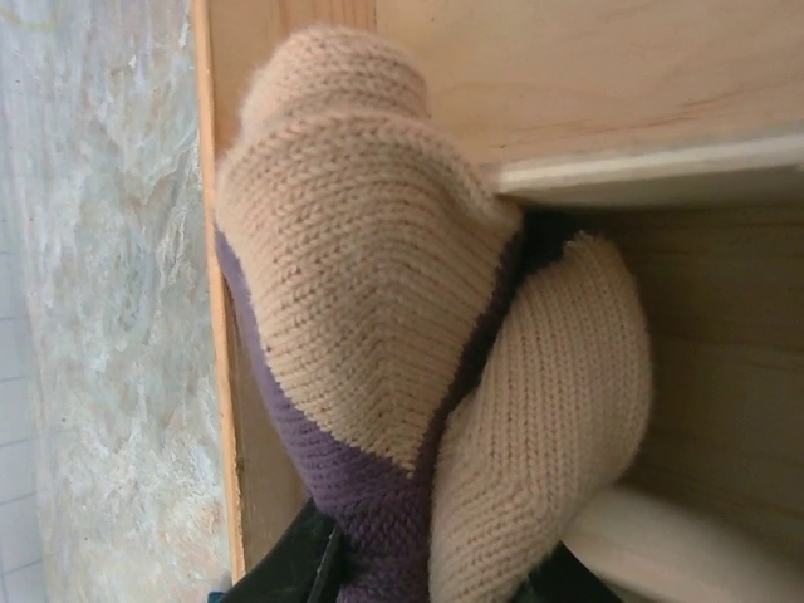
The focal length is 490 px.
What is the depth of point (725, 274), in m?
0.080
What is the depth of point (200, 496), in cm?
23.5
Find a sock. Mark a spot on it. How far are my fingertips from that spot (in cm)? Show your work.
Where the fingertips would meet: at (417, 481), depth: about 9.5 cm
Sock: at (548, 430), depth: about 5.7 cm
Forward = object depth - fingertip depth = 5.7 - 9.5 = -3.8 cm
Right of the fingertips: about 1.4 cm
Down from the fingertips: about -2.0 cm
Straight-line distance = sqrt(forward^2 + right^2 + down^2) = sqrt((-3.8)^2 + 1.4^2 + (-2.0)^2) = 4.5 cm
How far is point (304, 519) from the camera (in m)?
0.068
